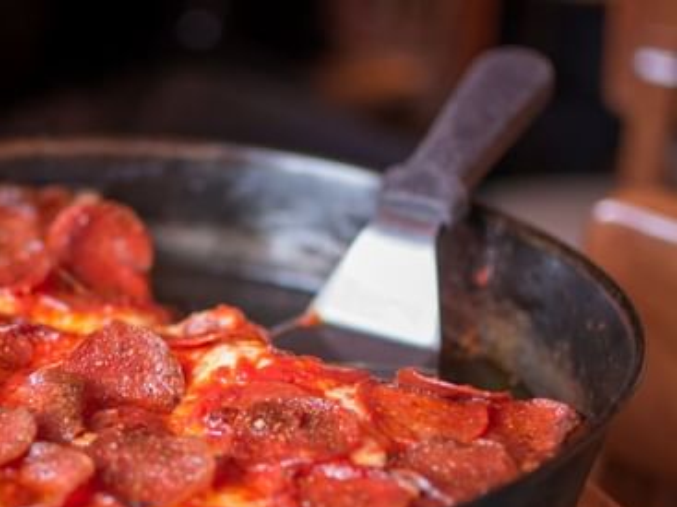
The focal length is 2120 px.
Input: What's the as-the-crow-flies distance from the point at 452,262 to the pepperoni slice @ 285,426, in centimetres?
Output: approx 20.2 centimetres
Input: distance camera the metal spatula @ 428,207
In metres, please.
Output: It's roughly 0.817 metres from the lens.
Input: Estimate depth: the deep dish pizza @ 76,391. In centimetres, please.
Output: I'd estimate 69.7 centimetres.
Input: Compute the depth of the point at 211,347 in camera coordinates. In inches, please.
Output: It's 29.5 inches away.
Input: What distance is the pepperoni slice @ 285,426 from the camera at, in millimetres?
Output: It's roughly 688 millimetres from the lens.
